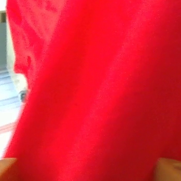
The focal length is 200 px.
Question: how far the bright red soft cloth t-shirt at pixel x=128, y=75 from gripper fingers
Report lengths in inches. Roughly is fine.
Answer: 2 in

